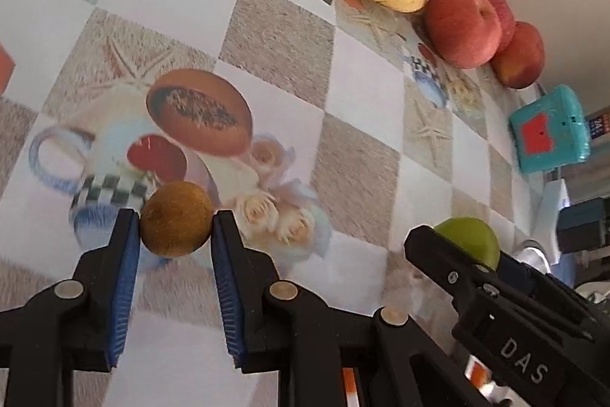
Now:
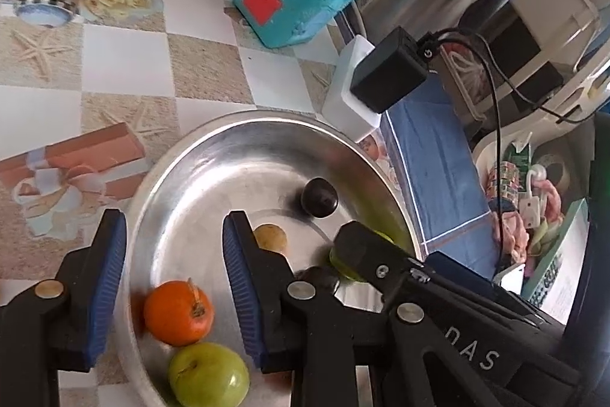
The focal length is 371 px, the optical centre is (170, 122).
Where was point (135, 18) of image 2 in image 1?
[474, 119]
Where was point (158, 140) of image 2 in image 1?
hidden
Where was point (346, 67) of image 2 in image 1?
[553, 207]
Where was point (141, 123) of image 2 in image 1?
hidden
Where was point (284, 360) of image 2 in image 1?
on the gripper
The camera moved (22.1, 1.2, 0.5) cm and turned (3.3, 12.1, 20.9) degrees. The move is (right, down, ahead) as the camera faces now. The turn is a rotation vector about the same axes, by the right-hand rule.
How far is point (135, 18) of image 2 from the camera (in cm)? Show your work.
Same point in image 1: (474, 119)
Lens distortion: too large to triangulate
Estimated depth ≈ 28.8 cm
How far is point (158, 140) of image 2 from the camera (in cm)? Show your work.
Same point in image 1: hidden, so can't triangulate
Estimated depth ≈ 24.2 cm
